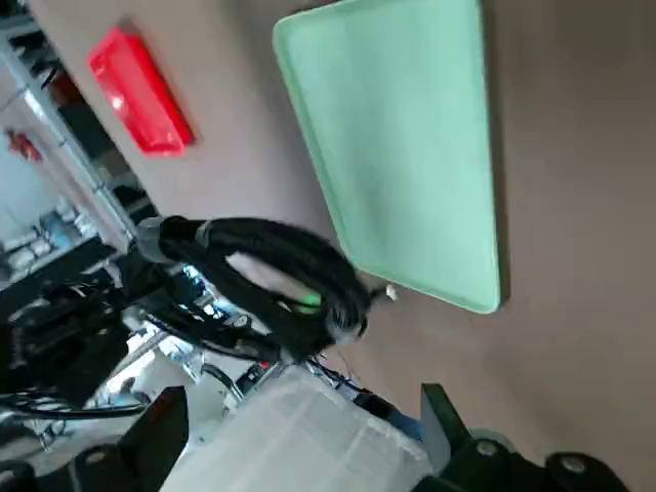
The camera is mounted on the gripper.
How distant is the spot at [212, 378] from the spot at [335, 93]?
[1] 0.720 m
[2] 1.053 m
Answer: [1]
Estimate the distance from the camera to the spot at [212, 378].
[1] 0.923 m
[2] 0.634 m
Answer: [1]
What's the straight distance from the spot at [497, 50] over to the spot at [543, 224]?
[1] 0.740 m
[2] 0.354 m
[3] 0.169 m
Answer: [3]
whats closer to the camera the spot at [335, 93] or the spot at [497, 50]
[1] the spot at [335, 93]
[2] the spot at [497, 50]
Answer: [2]
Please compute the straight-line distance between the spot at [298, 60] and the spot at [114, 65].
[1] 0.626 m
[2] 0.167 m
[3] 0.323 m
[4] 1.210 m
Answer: [1]
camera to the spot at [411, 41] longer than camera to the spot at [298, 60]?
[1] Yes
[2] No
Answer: [2]
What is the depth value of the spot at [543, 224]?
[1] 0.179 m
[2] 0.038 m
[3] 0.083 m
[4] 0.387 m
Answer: [4]
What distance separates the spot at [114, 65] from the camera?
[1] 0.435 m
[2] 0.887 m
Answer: [2]
